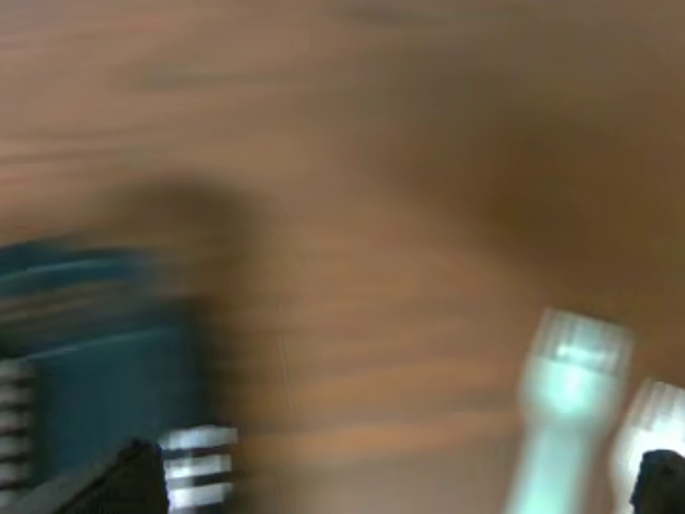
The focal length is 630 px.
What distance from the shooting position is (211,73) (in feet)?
1.261

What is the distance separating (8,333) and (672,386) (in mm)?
313

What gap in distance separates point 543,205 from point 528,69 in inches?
3.20

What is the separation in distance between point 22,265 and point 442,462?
0.206 meters

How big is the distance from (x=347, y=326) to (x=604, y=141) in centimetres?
16.7

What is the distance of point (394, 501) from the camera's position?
0.297 m

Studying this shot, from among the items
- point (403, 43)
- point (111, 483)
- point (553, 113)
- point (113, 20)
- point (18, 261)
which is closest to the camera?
point (111, 483)

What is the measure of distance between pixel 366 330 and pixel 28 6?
311 mm

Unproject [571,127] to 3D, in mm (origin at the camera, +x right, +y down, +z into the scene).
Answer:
(123, -70, 331)

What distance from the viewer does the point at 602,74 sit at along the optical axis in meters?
0.336

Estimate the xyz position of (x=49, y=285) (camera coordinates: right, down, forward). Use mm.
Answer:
(-126, 12, 284)

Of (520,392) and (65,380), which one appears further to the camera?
(65,380)

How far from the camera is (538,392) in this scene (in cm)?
29.7

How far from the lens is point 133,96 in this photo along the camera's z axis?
15.37 inches

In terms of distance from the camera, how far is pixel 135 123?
38.5cm

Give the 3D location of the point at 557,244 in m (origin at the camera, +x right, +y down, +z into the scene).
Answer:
(0.110, -0.006, 0.315)

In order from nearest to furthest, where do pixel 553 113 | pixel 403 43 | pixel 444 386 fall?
pixel 444 386 → pixel 553 113 → pixel 403 43

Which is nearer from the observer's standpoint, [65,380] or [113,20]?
[65,380]

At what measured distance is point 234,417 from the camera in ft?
1.062

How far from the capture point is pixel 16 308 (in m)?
0.293

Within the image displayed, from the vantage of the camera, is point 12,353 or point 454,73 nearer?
point 12,353

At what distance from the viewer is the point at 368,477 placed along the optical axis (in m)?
0.302

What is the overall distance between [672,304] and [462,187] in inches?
4.74
